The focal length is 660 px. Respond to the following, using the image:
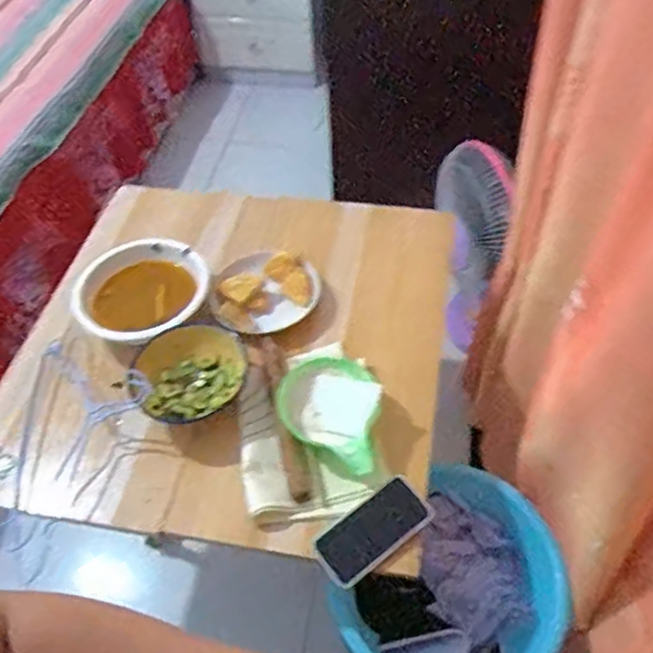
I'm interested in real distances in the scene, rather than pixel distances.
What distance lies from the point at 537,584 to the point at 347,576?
0.336 metres

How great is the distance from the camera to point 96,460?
953 mm

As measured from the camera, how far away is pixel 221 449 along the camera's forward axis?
0.955 m

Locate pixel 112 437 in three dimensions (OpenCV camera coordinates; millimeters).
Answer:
(-308, 160, 956)

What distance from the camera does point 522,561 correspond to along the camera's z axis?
1.028 metres

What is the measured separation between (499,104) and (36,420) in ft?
3.913

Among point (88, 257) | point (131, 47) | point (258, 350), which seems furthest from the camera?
point (131, 47)

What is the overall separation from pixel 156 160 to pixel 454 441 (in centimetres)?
133.2

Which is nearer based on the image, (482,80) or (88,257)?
(88,257)

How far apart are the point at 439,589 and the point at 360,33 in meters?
1.088

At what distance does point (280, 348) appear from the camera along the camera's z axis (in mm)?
1054

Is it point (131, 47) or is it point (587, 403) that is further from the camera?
point (131, 47)

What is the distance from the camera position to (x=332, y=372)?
38.77 inches

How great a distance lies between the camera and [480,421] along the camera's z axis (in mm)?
1480

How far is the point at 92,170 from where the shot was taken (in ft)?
6.162

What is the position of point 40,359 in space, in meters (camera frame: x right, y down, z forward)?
(-0.451, 0.053, 1.045)

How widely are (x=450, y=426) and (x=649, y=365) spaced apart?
0.976 m

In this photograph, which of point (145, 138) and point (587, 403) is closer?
point (587, 403)

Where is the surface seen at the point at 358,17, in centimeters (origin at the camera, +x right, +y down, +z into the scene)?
(6.6, -64.1, 134.9)

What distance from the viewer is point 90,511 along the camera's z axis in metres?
0.933

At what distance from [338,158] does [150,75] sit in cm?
77.5

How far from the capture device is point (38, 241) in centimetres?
165.4

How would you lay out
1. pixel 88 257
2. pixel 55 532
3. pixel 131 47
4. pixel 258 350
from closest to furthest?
pixel 55 532, pixel 258 350, pixel 88 257, pixel 131 47
